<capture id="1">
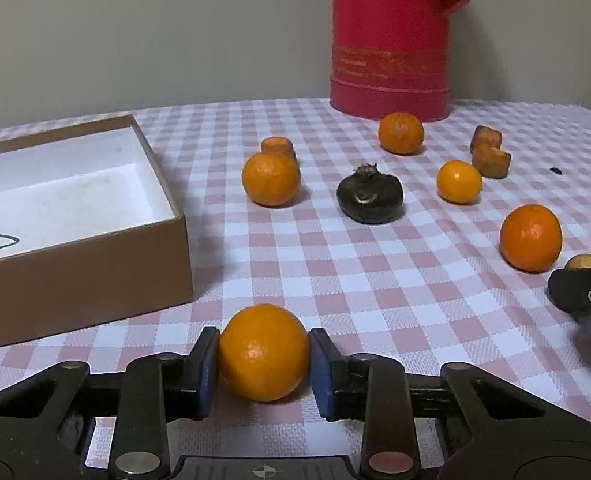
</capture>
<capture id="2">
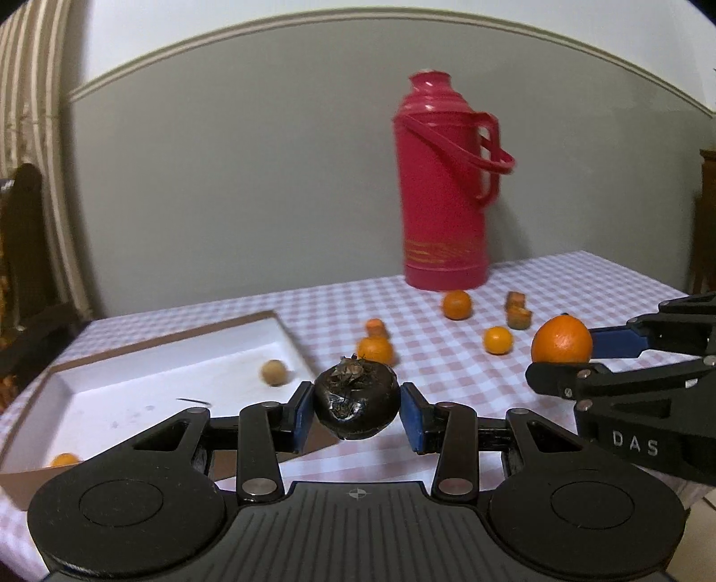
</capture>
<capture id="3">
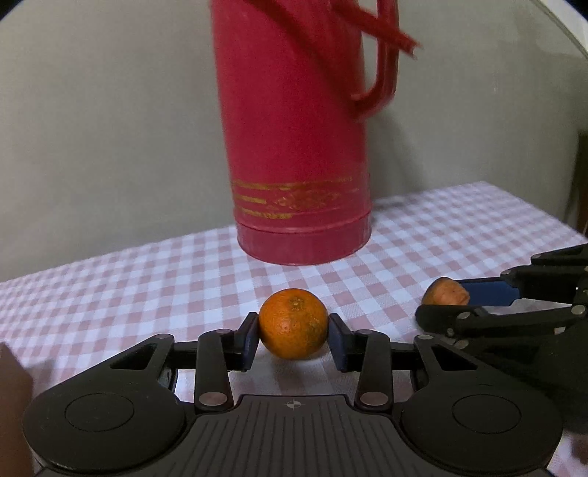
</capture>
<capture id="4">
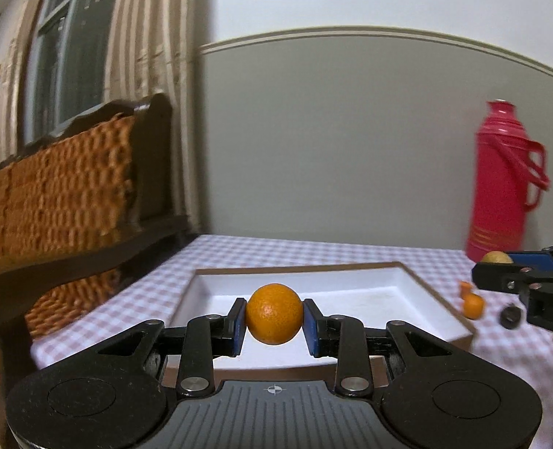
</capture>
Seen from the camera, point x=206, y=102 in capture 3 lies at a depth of 0.298m.
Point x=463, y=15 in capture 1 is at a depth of 0.554m.
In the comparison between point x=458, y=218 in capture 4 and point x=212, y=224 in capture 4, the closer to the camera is point x=458, y=218 in capture 4.
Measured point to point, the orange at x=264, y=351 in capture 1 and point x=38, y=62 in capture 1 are 0.608m apart.
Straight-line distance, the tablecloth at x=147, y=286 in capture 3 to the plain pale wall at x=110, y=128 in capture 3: 0.224m.
